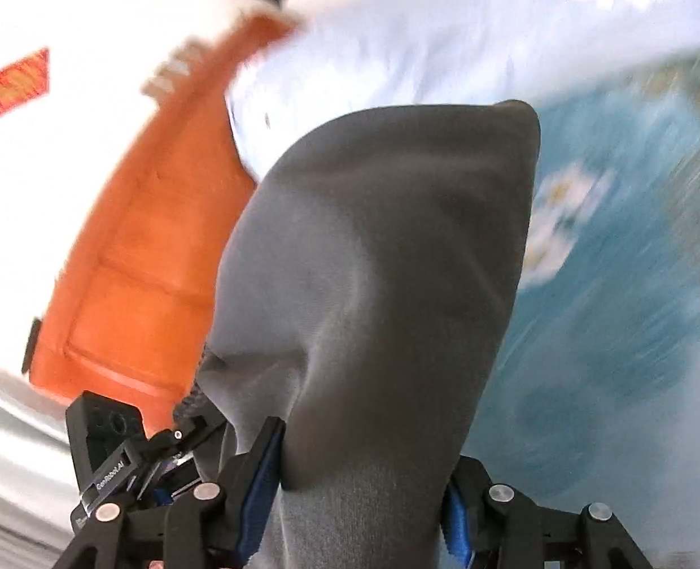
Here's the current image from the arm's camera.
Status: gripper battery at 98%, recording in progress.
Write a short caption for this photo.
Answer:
Gripper holding grey fabric above a bed
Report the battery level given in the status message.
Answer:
The gripper battery is at 98%.
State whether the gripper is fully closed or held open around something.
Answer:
The gripper is held partly open around a grey fabric item.
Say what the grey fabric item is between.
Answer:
The grey fabric item is between the two jaws of the gripper.
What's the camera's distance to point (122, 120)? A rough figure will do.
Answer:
approx. 949 millimetres
